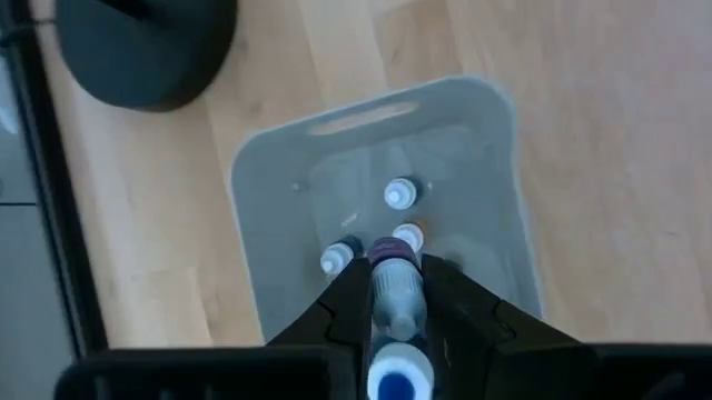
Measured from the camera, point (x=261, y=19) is 0.26 m away.
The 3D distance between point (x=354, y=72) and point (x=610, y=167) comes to 0.16 m.
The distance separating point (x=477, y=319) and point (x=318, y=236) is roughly 0.19 m.
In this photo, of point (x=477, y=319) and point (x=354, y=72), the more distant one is point (x=354, y=72).
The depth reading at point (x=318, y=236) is 0.25 m.
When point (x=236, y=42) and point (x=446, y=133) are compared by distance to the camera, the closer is point (x=446, y=133).
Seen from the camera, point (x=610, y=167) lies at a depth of 0.20 m.
